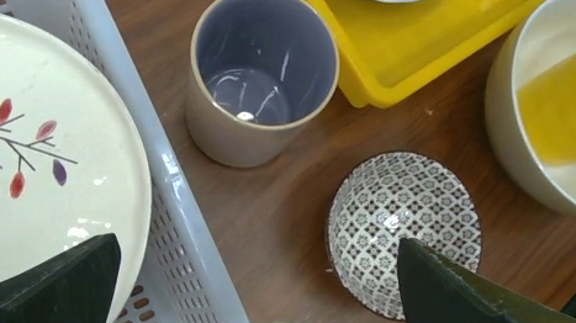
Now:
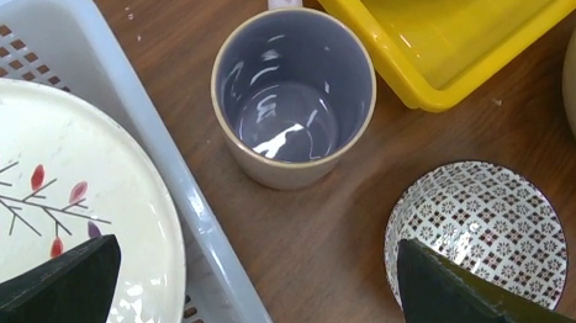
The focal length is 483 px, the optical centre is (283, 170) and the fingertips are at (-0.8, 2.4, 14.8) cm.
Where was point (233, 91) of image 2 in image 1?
[206, 60]
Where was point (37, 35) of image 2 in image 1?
out of view
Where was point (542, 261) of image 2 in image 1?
[460, 248]
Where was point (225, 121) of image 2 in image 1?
[201, 80]
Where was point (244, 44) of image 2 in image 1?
[224, 15]
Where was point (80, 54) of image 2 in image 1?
[55, 5]
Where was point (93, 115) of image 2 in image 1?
[70, 56]
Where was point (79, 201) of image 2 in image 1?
[46, 139]
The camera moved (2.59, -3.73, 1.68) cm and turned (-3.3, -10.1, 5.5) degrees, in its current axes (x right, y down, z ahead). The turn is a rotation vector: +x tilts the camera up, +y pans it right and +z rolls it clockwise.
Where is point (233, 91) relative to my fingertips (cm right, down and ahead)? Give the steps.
Same point in image 1: (206, 60)
Lens distortion: small
Corrected for the turn = (206, 60) rotated by (3.3, 10.1, -5.5) degrees = (280, 36)
Shift in y = 36 - 91 = -55 px
Pixels from centre = 36 - 170 = -134 px
Depth = (focal length * move down - pixels from centre * move ahead) / shift = (483 * (-3.73) - (-134) * 1.68) / (-55) = (-1801.59 - (-225.12)) / (-55) = -1576.47 / (-55) = 28.7 cm
Right of the camera = (x - centre x) * depth / focal length = (233 - 283) * 28.7 / 483 = -3.0 cm
Down from the camera = (y - centre y) * depth / focal length = (91 - 170) * 28.7 / 483 = -4.7 cm
Offset = (right, down, depth) - fingertips = (-3.0, -4.7, 28.7) - (-0.8, 2.4, 14.8) = (-2.2, -7.1, 13.9) cm
If I closed now, would that point be between the fingertips? no
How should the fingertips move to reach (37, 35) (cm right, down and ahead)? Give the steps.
Same point in image 1: out of view, so can't triangulate
Depth by eye ≈ 28.5 cm
Right of the camera ≈ -14.7 cm
Down from the camera ≈ -8.1 cm
Offset = (right, down, depth) - fingertips = (-14.7, -8.1, 28.5) - (-0.8, 2.4, 14.8) = (-13.9, -10.5, 13.7) cm
If I closed now, would that point be between the fingertips? no
